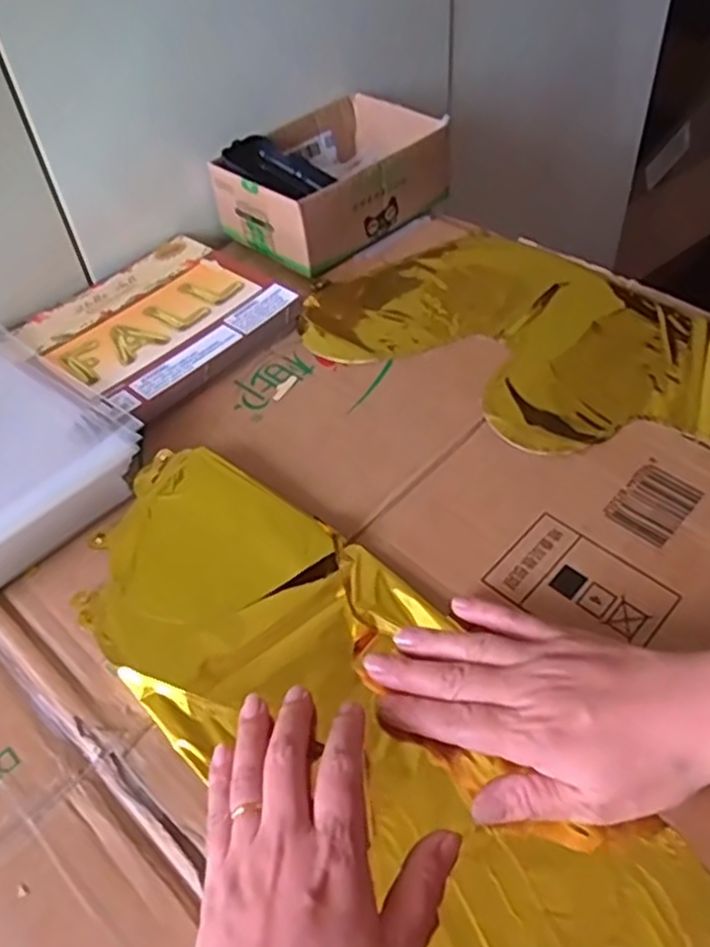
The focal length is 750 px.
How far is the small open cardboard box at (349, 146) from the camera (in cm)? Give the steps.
Edge pixels: (225, 232), (448, 118)
Actual span: about 23.3 cm
Span in pixels = sqrt((448 - 225)^2 + (232 - 118)^2) = 250 px
Depth = focal length * actual span / span in pixels = 750 * 23.3 / 250 = 69.9 cm
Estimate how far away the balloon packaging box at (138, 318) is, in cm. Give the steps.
Edge pixels: (13, 335), (299, 292)
Actual span: about 23.4 cm
Span in pixels = sqrt((299 - 13)^2 + (335 - 292)^2) = 289 px
Depth = focal length * actual span / span in pixels = 750 * 23.4 / 289 = 60.7 cm
